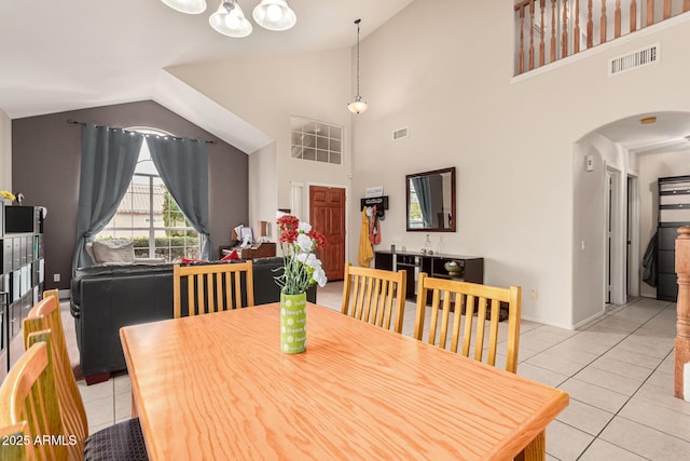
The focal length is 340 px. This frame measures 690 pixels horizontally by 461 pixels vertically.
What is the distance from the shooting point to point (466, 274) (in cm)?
439

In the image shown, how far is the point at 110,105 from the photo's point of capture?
19.2 feet

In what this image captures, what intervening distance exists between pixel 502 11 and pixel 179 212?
20.5 ft

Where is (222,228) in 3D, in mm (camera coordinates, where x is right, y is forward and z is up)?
(-2522, 6945, 44)

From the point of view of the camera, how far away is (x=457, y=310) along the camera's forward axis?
1.43m

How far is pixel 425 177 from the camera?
5418mm

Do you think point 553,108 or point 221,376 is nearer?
point 221,376

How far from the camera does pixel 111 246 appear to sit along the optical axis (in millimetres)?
5613

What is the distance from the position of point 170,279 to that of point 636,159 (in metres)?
6.69

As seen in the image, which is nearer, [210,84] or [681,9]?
[681,9]

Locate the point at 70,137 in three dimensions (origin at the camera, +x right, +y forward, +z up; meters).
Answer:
(-4.48, 5.50, 1.51)

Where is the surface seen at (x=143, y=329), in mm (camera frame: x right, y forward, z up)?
(-907, 1521, -447)

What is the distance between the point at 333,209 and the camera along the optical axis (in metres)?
6.83

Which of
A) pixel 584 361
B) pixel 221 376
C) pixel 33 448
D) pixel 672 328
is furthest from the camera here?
pixel 672 328

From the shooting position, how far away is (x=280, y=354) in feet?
4.09

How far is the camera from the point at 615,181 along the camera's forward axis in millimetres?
4895

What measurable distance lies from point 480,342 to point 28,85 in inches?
214

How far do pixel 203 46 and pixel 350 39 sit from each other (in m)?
3.19

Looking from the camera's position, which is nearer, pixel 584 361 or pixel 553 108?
pixel 584 361

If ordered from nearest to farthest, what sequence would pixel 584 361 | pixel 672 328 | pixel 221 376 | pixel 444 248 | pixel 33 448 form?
pixel 33 448 → pixel 221 376 → pixel 584 361 → pixel 672 328 → pixel 444 248

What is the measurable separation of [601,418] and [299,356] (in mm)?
2048

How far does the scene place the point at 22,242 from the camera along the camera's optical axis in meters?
3.79

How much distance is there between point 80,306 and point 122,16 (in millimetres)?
2667
